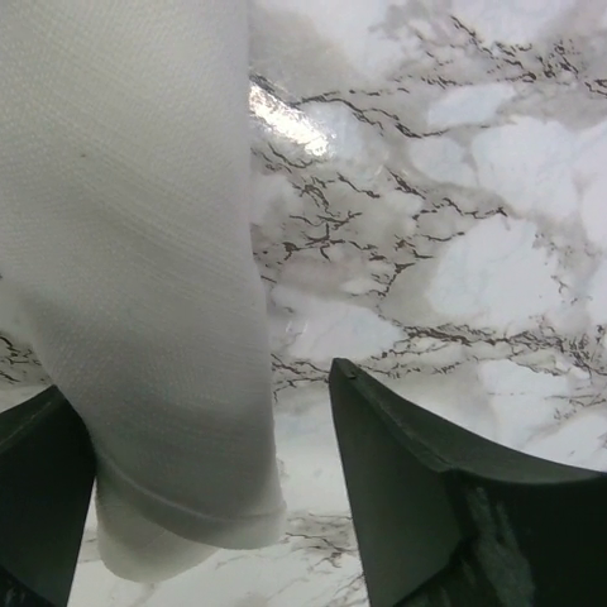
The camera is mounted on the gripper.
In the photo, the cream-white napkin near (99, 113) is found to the left of the gripper.
